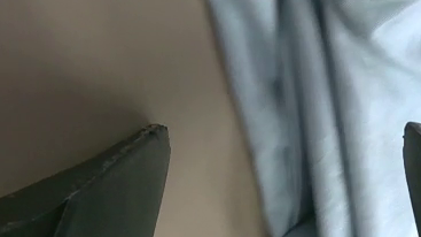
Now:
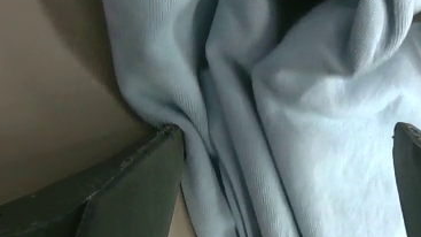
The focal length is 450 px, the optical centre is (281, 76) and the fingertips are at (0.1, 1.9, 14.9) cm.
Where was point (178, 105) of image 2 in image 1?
[254, 18]
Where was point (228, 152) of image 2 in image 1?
[291, 71]
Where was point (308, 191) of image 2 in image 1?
[360, 120]
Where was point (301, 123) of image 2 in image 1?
[368, 61]
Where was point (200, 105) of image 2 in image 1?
[273, 21]
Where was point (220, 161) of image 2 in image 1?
[283, 77]
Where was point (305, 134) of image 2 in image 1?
[370, 71]
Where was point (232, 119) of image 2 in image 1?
[299, 40]
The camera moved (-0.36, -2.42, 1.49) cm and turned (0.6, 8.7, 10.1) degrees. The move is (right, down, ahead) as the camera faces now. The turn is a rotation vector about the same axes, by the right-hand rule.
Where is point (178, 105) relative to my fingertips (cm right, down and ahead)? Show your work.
Match in image 1: (254, 18)
Lens distortion: small
With the camera's turn undone = (254, 18) rotated by (-0.6, -8.7, -10.1) degrees = (175, 33)
Shift in y = 33 - 105 = -72 px
Pixels from centre = 33 - 76 = -43 px
Depth = (focal length × move down - pixels from centre × move ahead) / shift = (450 × (-2.42) - (-43) × 1.49) / (-72) = (-1089 - (-64.07)) / (-72) = -1024.93 / (-72) = 14.2 cm
Right of the camera = (x - centre x) × depth / focal length = (178 - 281) × 14.2 / 450 = -3.3 cm
Down from the camera = (y - centre y) × depth / focal length = (105 - 76) × 14.2 / 450 = 0.9 cm
From the fingertips = (right, down, depth) - fingertips = (-3.3, 0.9, 14.2) - (0.1, 1.9, 14.9) = (-3.4, -1.0, -0.7) cm
Would closing now pinch that exact spot? maybe
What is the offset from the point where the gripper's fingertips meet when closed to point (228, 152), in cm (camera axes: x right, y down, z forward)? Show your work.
Match in image 1: (291, 71)
Lens distortion: small
With the camera's turn undone = (291, 71) rotated by (-0.6, -8.7, -10.1) degrees = (222, 80)
Shift in y = 80 - 152 = -72 px
Pixels from centre = 80 - 76 = 4 px
Depth = (focal length × move down - pixels from centre × move ahead) / shift = (450 × (-2.42) - 4 × 1.49) / (-72) = (-1089 - 5.96) / (-72) = -1094.96 / (-72) = 15.2 cm
Right of the camera = (x - centre x) × depth / focal length = (228 - 281) × 15.2 / 450 = -1.8 cm
Down from the camera = (y - centre y) × depth / focal length = (152 - 76) × 15.2 / 450 = 2.6 cm
From the fingertips = (right, down, depth) - fingertips = (-1.8, 2.6, 15.2) - (0.1, 1.9, 14.9) = (-1.9, 0.7, 0.3) cm
Would closing now pinch that exact spot? yes
